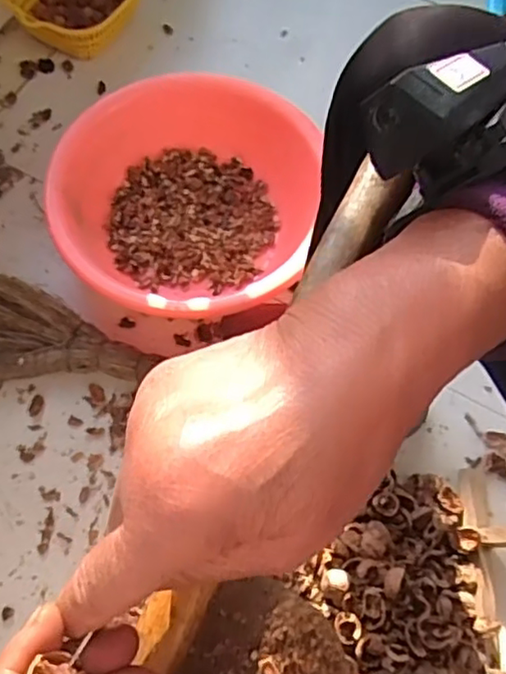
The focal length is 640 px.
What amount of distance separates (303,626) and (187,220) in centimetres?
64.7

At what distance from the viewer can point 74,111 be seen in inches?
37.39

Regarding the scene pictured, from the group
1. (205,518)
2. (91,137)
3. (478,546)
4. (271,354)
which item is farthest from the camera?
(91,137)

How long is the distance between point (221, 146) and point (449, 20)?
50.2cm

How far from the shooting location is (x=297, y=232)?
0.845 metres

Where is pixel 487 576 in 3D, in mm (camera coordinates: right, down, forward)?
(237, 245, 678)

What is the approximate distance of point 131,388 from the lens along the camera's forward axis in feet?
2.483

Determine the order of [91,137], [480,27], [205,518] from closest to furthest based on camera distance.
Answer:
[205,518] → [480,27] → [91,137]

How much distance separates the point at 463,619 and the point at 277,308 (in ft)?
1.275

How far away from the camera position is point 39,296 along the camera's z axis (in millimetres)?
782

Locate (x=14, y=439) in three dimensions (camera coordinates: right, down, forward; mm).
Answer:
(-282, 120, 731)

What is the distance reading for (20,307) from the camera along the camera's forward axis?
763 mm

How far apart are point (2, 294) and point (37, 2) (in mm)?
503

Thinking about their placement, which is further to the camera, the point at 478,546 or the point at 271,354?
the point at 478,546

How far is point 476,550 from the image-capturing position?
68.8 cm

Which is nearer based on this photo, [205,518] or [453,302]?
[205,518]

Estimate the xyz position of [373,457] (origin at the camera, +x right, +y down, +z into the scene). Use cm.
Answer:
(3.6, 3.7, 20.2)

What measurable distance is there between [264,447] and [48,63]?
0.947 m

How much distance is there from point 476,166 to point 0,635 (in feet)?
2.131

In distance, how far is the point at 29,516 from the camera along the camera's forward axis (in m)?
0.698

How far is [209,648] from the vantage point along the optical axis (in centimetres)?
26.8

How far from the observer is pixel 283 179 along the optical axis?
2.825 ft

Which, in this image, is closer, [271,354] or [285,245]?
[271,354]
